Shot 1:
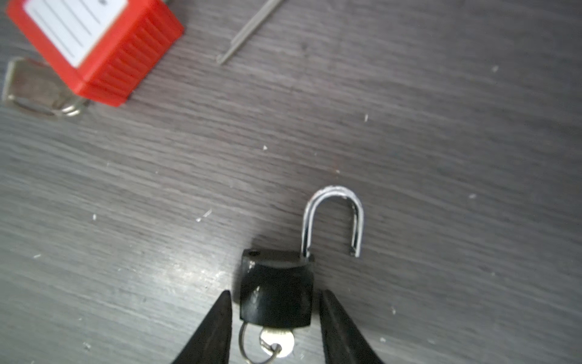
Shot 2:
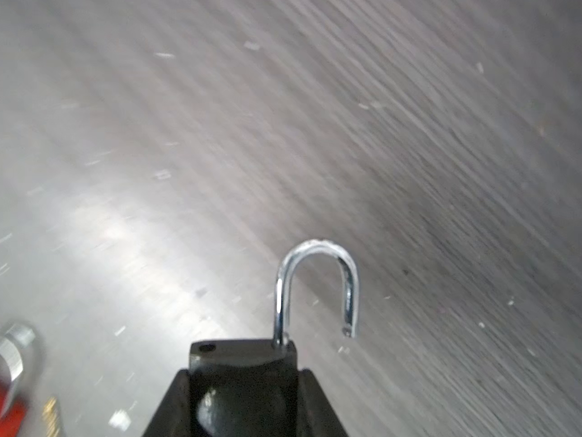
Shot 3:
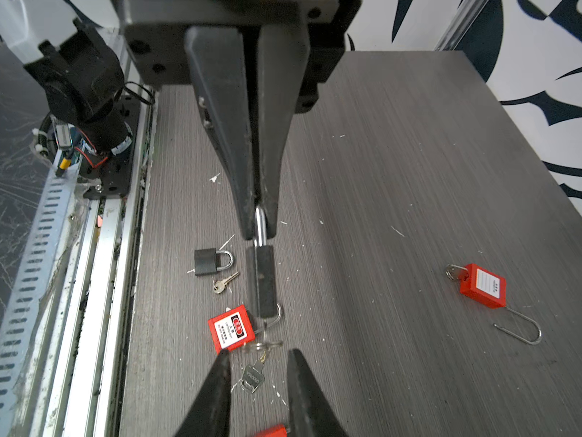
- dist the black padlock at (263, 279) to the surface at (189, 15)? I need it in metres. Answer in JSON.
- {"value_m": 0.10}
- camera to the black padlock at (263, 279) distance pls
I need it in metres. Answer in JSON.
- {"value_m": 0.10}
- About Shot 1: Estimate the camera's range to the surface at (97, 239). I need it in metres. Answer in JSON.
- {"value_m": 0.11}
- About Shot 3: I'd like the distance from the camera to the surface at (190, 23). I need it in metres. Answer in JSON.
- {"value_m": 0.09}
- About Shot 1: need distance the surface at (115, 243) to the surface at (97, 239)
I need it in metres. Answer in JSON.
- {"value_m": 0.01}
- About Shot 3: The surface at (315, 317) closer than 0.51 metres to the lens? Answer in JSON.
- {"value": true}
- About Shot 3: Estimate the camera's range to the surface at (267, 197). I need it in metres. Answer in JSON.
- {"value_m": 0.11}
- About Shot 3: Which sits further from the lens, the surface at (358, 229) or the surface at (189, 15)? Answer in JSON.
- {"value": "surface at (358, 229)"}
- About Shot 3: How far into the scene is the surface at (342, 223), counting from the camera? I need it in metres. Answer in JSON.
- {"value_m": 0.38}
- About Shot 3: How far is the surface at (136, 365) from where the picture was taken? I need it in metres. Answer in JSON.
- {"value_m": 0.25}
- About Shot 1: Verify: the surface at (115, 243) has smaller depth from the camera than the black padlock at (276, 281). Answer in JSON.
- {"value": false}
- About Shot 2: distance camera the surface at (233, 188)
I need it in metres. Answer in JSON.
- {"value_m": 0.14}
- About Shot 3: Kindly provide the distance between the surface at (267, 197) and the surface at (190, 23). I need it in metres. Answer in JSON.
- {"value_m": 0.07}
